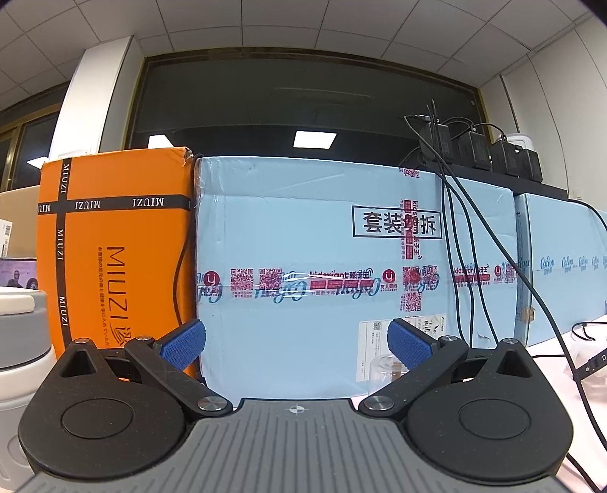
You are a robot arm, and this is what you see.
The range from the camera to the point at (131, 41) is 1.54 metres.
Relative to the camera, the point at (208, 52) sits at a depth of 1.99 metres.
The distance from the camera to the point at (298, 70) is 2.32 metres.
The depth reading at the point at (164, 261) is 0.28 metres.
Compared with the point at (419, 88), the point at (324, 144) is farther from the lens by 1.22 metres.
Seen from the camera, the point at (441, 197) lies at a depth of 0.35 metres.
